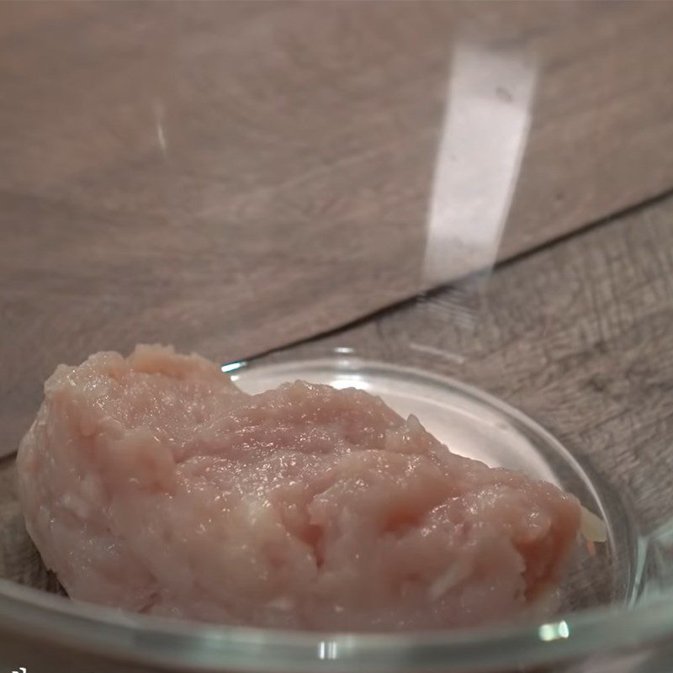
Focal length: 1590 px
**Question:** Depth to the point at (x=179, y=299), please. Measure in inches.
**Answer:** 19.8 inches.

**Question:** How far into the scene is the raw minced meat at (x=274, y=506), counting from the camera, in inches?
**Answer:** 14.3 inches.

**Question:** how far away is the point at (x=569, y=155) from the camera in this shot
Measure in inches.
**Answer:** 21.4 inches.

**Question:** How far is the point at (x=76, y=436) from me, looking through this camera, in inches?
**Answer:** 14.9 inches.

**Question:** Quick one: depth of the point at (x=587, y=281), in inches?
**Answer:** 20.1 inches.

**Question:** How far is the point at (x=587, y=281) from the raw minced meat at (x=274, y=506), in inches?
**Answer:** 7.2 inches.

